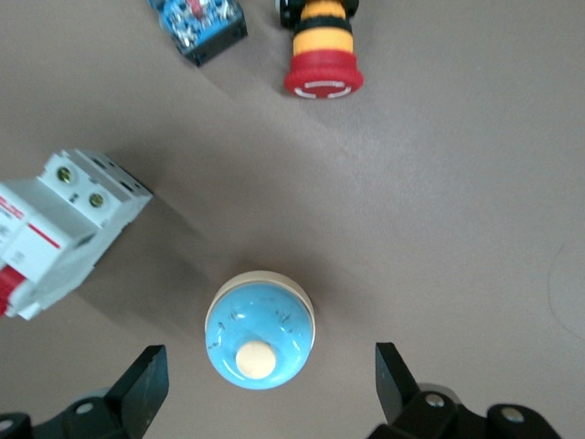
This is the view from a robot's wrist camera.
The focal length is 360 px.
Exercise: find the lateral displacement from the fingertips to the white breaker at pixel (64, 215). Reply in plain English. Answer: In the left-right direction, the white breaker at pixel (64, 215) is displaced from the claw by 8.7 cm to the left.
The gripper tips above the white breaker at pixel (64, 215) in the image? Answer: No.
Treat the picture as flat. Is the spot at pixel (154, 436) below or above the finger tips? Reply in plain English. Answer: In the picture, the spot at pixel (154, 436) is below the finger tips.
